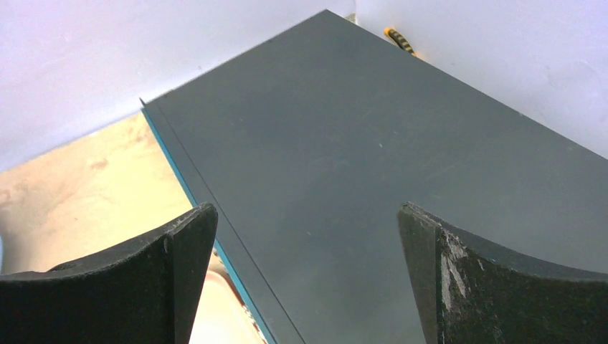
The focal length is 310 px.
nearer of the surface at 428,284 and the surface at 538,158: the surface at 428,284
nearer of the surface at 249,306 and the surface at 193,219: the surface at 193,219
the surface at 282,218 / the surface at 538,158 distance: 21.6 cm
point-to-point distance the surface at 193,219–the surface at 428,284: 8.7 cm
the surface at 282,218 depth value: 25.7 cm
point-to-point distance the surface at 403,186–the surface at 249,306: 15.1 cm
the surface at 403,186 distance from viewpoint: 25.8 cm
